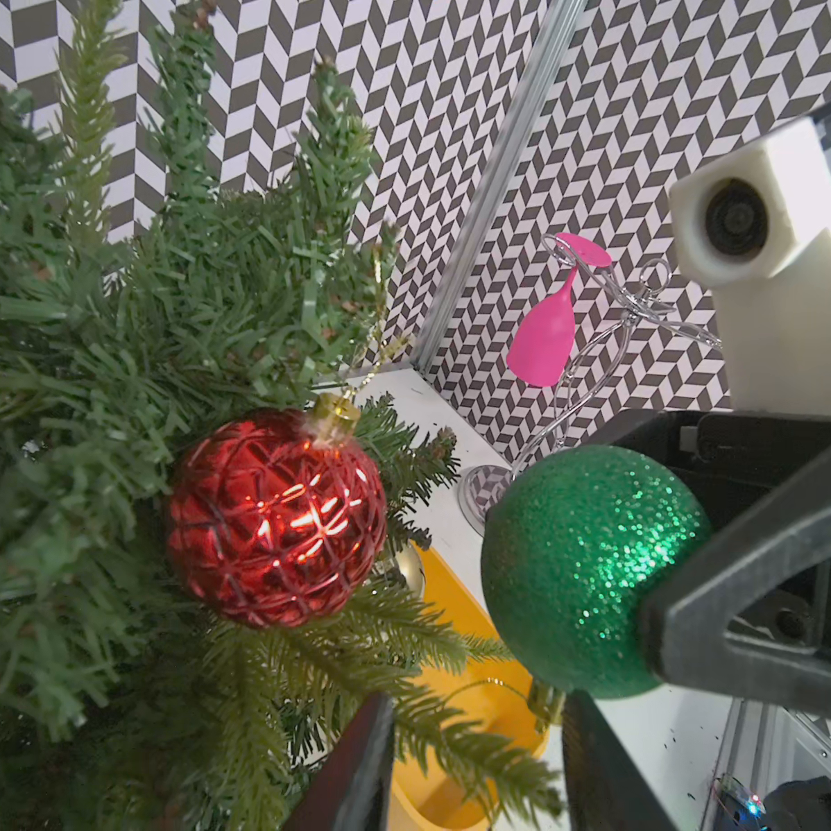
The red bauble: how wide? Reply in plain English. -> 5.0 cm, roughly.
